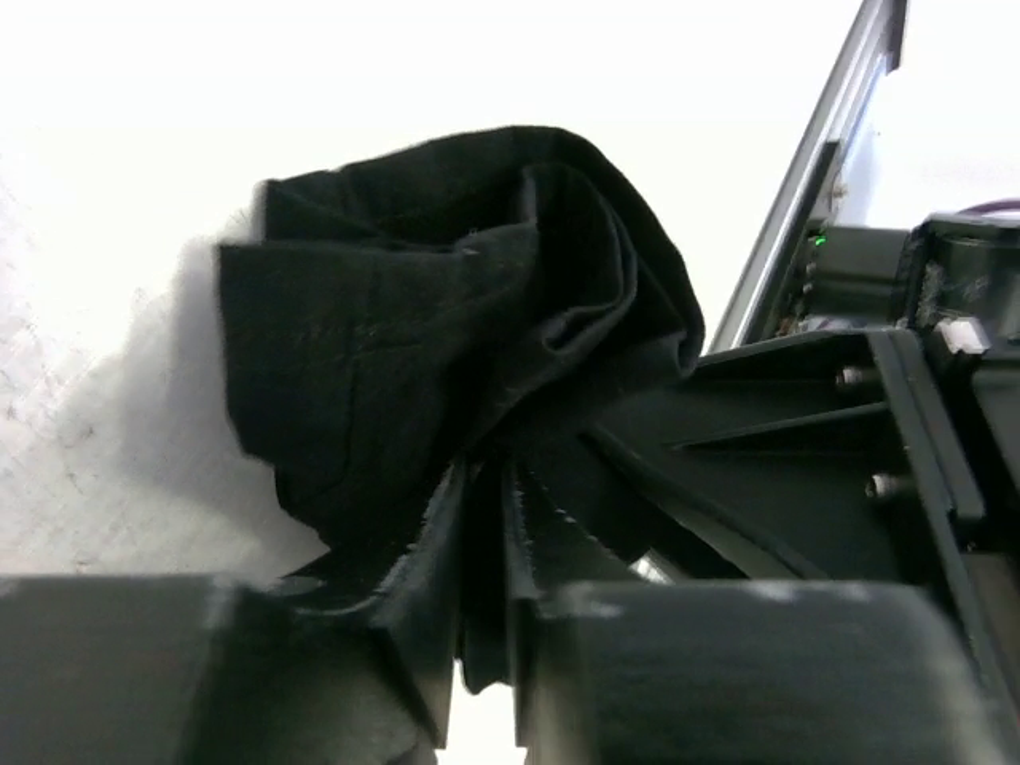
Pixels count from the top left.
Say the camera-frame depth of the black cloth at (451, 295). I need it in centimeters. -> 10.9 centimeters
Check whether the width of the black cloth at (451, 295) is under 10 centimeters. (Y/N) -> Y
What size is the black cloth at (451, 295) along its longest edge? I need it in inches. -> 3.5 inches
